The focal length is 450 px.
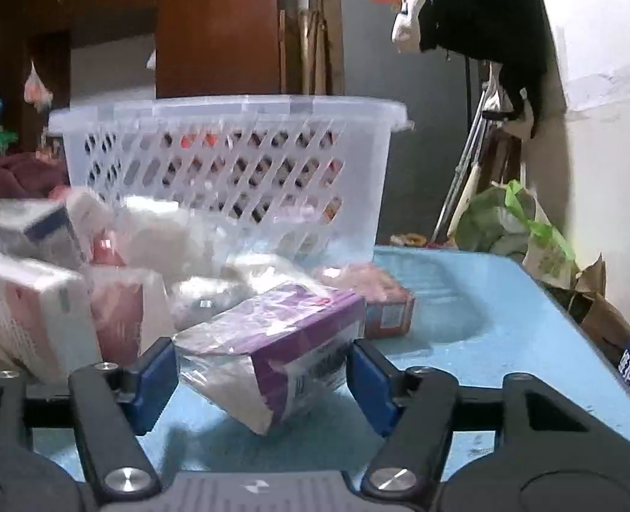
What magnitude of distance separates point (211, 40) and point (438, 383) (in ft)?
8.827

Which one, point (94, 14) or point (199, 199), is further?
point (94, 14)

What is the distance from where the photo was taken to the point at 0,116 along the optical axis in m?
2.712

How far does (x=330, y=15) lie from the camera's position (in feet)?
8.754

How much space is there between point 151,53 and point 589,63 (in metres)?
2.919

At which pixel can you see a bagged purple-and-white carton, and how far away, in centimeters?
(281, 351), 11.9 centimeters

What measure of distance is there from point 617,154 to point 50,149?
3.399 metres

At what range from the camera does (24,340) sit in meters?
0.148

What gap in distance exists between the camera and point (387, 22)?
2.503 m

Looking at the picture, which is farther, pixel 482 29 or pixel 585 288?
pixel 482 29

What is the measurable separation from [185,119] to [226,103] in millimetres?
31

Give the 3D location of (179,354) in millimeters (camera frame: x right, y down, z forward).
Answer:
(-38, 28, 122)

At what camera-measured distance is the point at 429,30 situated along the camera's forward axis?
1149mm

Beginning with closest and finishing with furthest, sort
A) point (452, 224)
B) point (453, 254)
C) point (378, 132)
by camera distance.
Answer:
point (378, 132), point (453, 254), point (452, 224)

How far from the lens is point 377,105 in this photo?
28.8 cm

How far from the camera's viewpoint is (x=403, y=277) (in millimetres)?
353

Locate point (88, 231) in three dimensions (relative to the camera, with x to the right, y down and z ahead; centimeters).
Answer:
(-13.5, -1.4, 24.7)

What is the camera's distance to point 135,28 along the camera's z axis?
2.699 meters

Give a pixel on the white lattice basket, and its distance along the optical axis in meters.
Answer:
(233, 157), 0.306 meters
